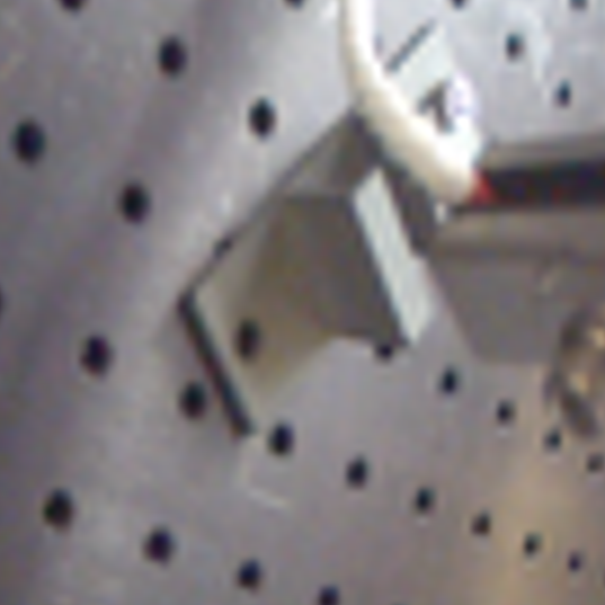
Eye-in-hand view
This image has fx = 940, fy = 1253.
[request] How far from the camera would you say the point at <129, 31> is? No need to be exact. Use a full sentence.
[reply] The distance between the lens and the point at <129, 31> is 18 centimetres.
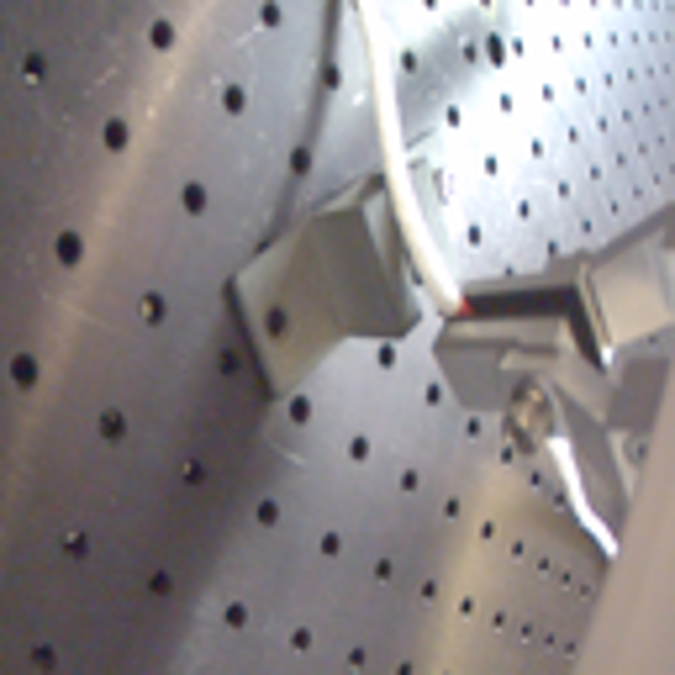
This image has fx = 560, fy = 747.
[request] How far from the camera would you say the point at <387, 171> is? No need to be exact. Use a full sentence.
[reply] The distance between the lens and the point at <387, 171> is 14 centimetres.
